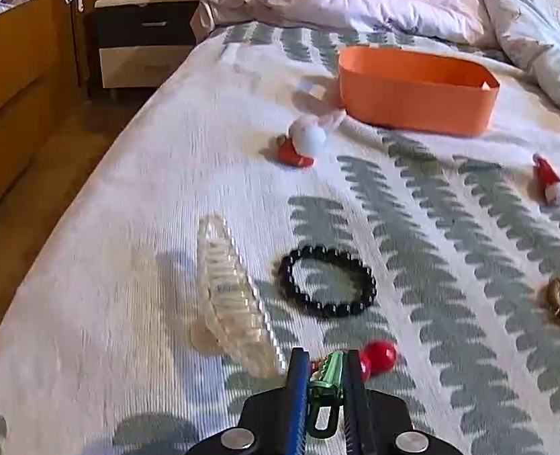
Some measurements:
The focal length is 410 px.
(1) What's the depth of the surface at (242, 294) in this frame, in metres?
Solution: 0.214 metres.
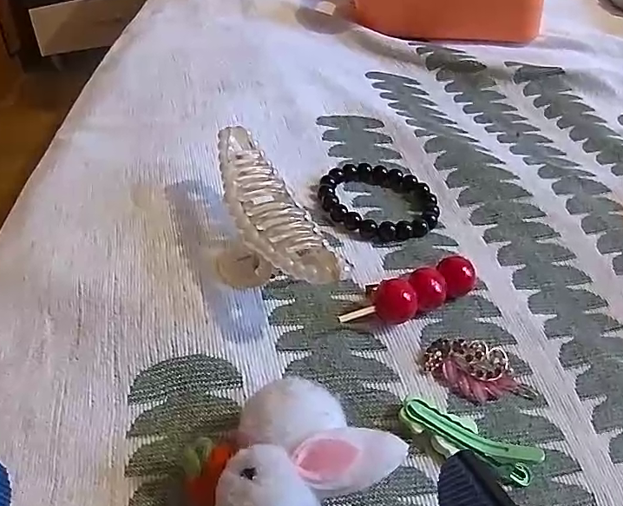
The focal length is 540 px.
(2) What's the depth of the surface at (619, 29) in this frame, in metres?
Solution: 0.565 metres.
